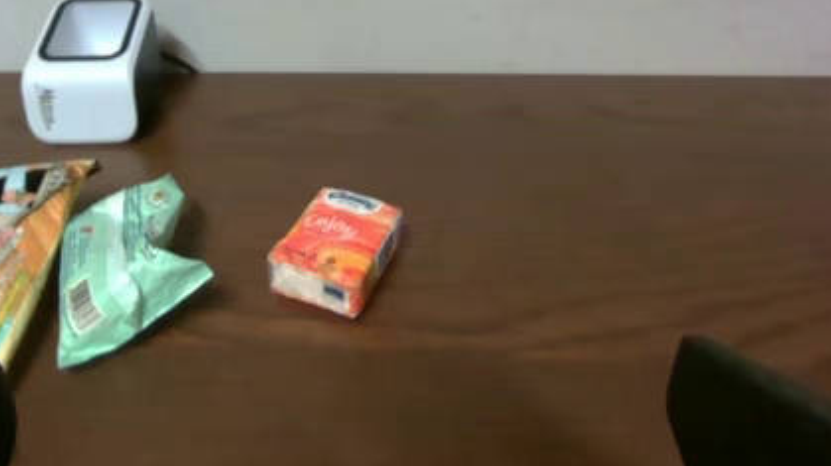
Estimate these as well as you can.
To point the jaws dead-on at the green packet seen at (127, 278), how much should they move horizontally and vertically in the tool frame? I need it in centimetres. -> Shift 9.8 centimetres to the left and 10.4 centimetres down.
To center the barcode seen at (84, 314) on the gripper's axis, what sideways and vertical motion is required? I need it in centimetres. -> The in-plane displacement from the gripper axis to the barcode seen at (84, 314) amounts to 11.8 centimetres to the left and 11.9 centimetres down.
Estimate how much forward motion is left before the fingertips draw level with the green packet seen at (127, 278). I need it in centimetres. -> Estimated 18.9 centimetres.
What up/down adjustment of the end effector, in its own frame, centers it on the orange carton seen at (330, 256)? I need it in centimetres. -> Move the gripper 10.5 centimetres down.
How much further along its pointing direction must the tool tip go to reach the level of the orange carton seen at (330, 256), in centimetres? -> 21.1 centimetres or so.
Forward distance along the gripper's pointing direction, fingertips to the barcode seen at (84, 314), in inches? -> Still 7.1 inches.
